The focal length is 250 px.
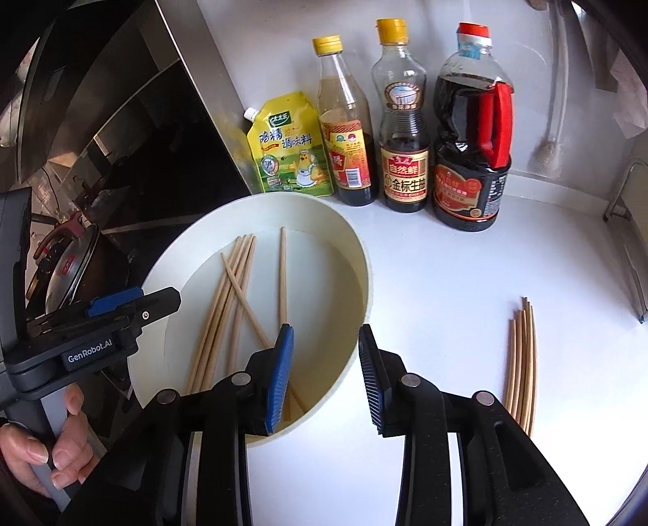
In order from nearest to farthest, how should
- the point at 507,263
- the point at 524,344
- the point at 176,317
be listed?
the point at 524,344 → the point at 507,263 → the point at 176,317

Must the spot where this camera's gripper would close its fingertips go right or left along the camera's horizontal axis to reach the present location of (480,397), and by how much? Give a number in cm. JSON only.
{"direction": "right", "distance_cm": 4.9}

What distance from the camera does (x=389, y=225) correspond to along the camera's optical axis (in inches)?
13.01

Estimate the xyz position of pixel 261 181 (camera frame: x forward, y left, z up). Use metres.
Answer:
(0.404, 0.112, 0.166)

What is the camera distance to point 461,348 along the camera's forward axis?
0.713ft

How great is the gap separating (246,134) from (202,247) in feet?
0.647

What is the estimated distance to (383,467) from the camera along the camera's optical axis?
17.1 centimetres

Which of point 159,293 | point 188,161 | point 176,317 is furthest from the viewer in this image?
point 188,161

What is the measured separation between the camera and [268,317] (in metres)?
0.262

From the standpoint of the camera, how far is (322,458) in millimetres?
188

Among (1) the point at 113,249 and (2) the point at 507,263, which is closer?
(2) the point at 507,263

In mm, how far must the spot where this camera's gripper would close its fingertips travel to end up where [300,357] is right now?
110

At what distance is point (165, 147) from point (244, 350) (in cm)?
35.7

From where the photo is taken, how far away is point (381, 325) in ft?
0.832

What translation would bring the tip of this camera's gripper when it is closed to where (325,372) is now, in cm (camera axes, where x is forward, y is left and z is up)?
(8.5, 0.1, -5.1)

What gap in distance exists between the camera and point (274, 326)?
0.253m

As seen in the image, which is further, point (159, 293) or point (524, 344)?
point (524, 344)

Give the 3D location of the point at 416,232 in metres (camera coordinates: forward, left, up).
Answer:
(0.313, -0.120, 0.058)

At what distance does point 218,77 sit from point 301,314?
0.355 m

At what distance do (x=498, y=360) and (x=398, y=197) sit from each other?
0.775 ft

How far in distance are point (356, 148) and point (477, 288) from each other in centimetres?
22.1

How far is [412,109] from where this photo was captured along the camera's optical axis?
21.3cm

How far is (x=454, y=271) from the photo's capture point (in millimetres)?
267

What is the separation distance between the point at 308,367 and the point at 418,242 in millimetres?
205

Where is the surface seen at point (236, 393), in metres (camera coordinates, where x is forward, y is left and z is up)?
(0.069, 0.028, -0.037)

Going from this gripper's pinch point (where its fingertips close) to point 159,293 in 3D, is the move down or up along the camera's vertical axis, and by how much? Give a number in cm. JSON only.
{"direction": "up", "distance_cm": 2.5}

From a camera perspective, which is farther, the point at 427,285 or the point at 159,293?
the point at 427,285
